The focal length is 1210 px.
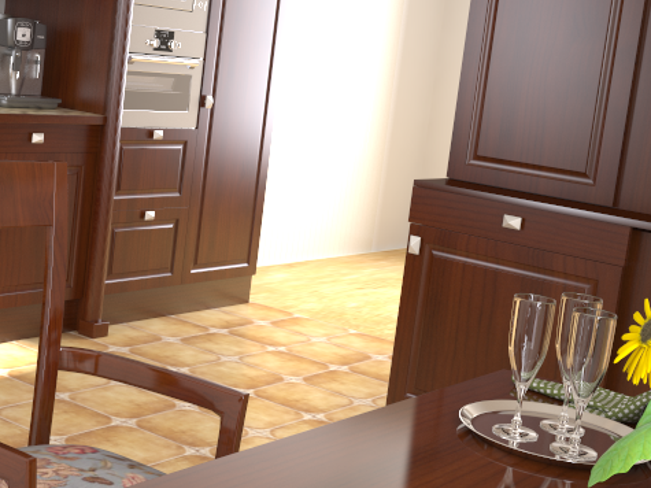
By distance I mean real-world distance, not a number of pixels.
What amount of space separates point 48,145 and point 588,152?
6.00 ft

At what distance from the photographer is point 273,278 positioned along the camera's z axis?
598 cm

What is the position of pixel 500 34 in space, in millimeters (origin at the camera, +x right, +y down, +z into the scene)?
(493, -593, 3486)

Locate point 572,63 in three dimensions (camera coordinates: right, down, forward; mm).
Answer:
(667, -493, 3377)

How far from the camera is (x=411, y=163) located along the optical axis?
740 centimetres

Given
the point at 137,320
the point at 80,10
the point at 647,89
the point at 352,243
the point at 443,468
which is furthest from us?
the point at 352,243

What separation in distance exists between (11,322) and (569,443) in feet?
10.4

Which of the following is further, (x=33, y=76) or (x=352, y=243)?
(x=352, y=243)

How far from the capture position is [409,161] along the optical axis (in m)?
7.36

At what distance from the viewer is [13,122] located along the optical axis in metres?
3.91

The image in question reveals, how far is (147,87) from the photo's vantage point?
4491mm

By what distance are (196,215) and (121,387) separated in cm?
119

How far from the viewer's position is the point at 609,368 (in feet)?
10.7

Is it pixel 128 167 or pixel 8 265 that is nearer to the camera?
pixel 8 265

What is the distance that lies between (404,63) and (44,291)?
18.5 ft

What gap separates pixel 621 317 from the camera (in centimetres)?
324

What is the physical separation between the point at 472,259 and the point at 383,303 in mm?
2355

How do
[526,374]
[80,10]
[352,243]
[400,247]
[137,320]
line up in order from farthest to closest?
[400,247]
[352,243]
[137,320]
[80,10]
[526,374]

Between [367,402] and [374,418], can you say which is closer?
[374,418]

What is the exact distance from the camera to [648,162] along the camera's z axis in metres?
3.30

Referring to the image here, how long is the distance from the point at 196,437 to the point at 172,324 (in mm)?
1333

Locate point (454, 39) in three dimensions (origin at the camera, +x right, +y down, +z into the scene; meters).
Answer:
(0.76, -1.23, 7.33)

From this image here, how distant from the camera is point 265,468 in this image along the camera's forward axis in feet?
3.62
